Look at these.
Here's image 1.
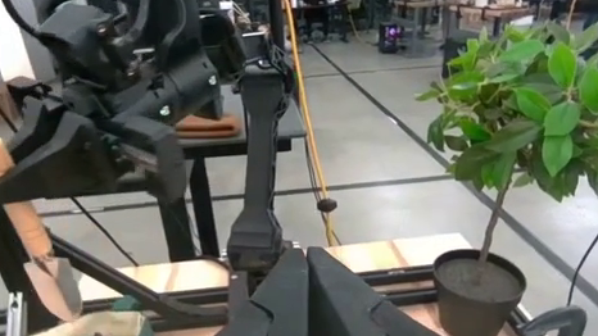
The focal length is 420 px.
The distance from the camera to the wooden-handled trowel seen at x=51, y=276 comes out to 0.30 m.
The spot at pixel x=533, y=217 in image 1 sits 2.52 m from the camera.
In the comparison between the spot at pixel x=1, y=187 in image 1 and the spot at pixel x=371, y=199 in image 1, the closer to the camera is the spot at pixel x=1, y=187 in image 1.
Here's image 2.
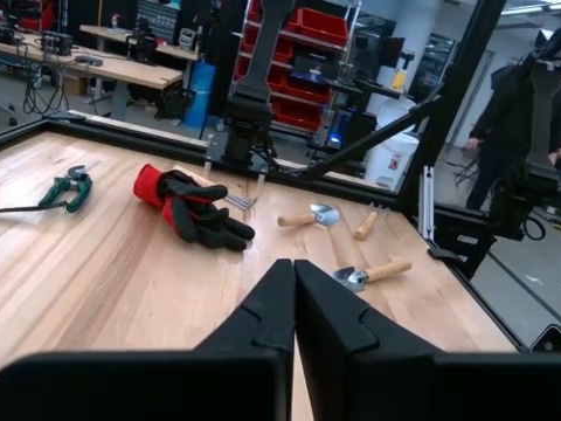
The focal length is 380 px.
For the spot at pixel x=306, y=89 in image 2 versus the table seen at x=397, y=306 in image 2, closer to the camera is the table seen at x=397, y=306 in image 2.
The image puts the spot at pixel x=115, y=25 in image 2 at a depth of 4.40 m.
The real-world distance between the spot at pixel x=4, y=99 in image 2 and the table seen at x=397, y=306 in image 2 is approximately 3.93 m.
